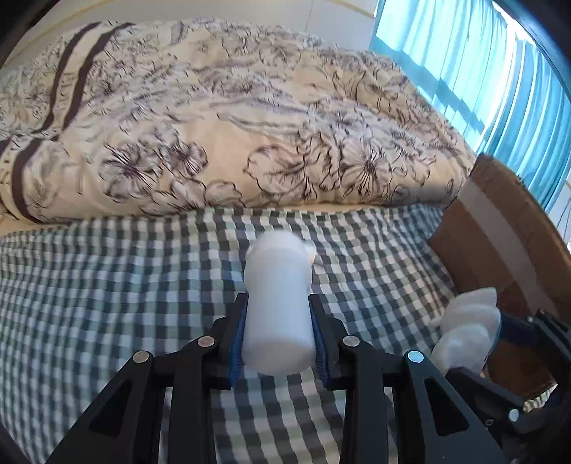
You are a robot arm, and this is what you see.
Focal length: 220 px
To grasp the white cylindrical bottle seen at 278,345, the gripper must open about 3 cm.
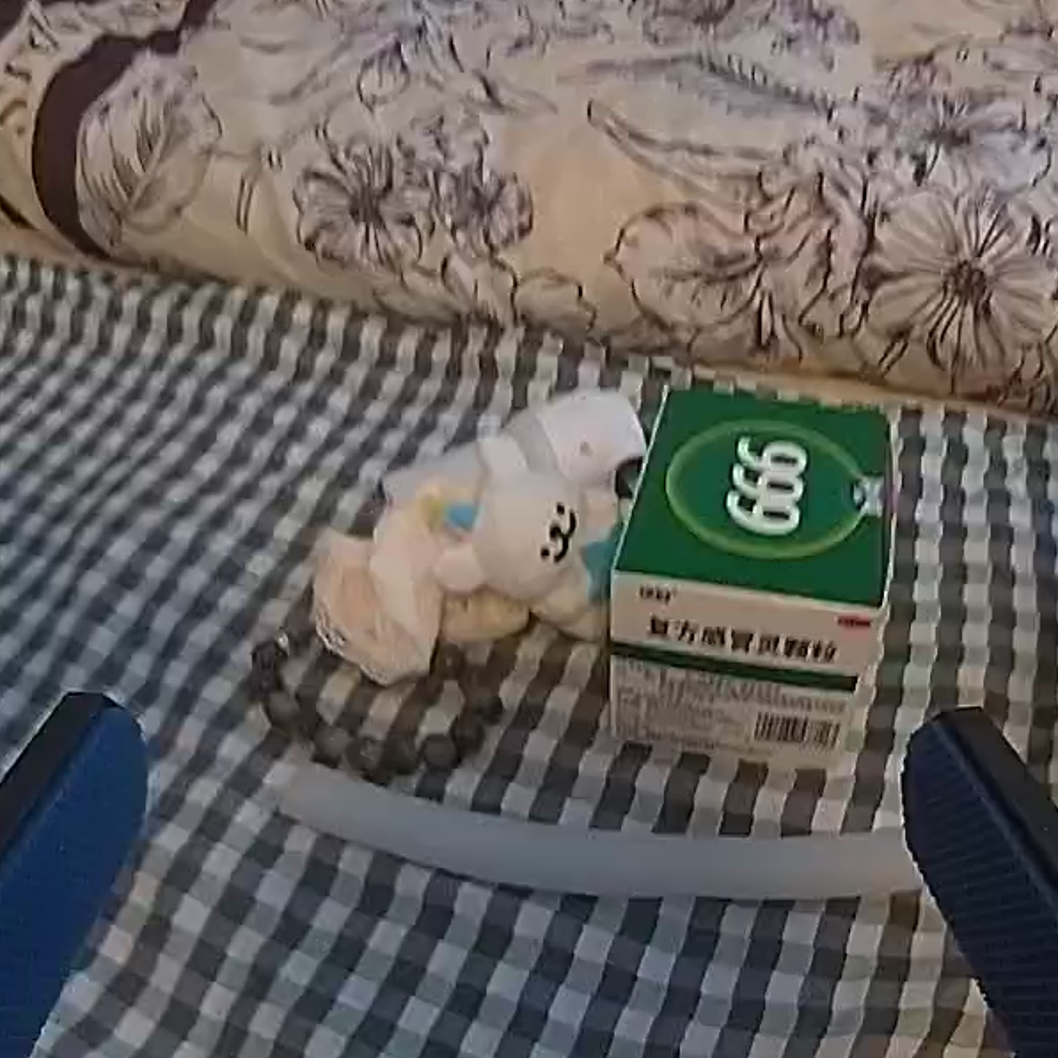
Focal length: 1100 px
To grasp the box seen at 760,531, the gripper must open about 7 cm.
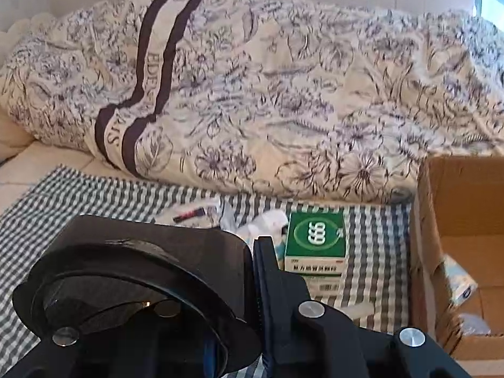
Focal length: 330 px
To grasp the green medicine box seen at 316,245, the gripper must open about 8 cm.
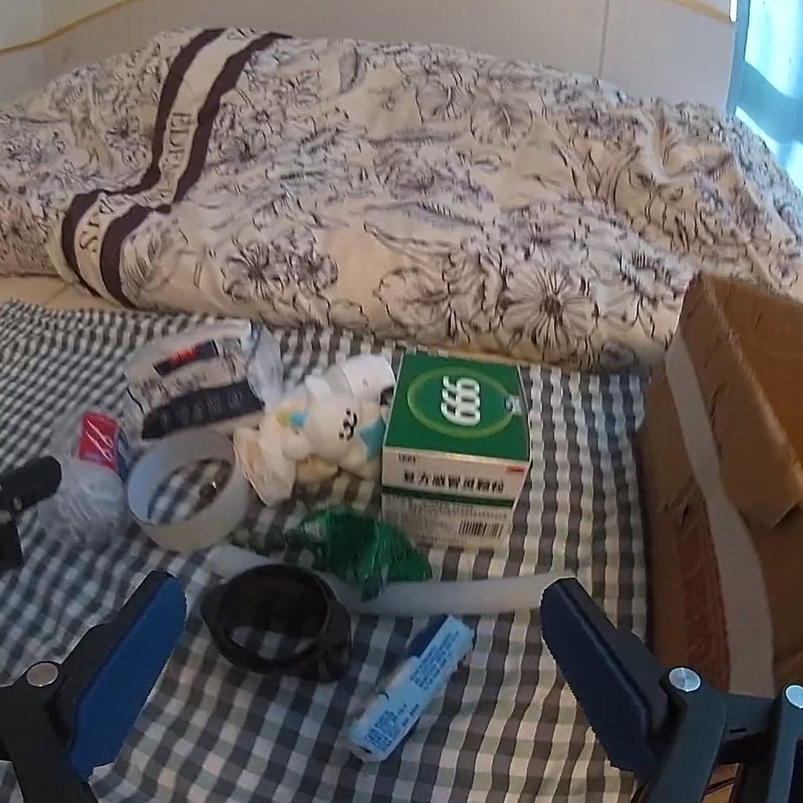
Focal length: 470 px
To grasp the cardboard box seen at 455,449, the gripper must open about 7 cm.
